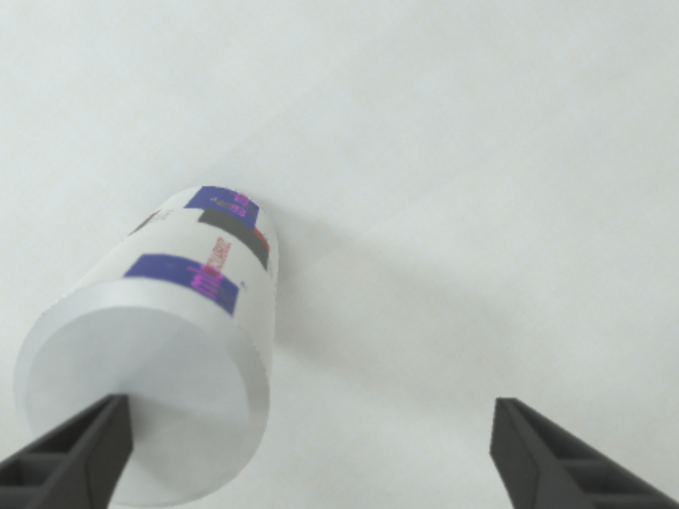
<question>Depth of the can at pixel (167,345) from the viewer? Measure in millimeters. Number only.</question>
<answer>118</answer>
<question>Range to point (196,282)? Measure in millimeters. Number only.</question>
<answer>126</answer>
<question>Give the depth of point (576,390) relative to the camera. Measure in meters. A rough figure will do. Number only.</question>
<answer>0.28</answer>
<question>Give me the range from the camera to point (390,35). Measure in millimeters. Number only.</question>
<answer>236</answer>
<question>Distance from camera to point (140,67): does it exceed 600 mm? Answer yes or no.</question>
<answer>No.</answer>
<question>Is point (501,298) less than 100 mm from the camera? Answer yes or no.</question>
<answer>No.</answer>
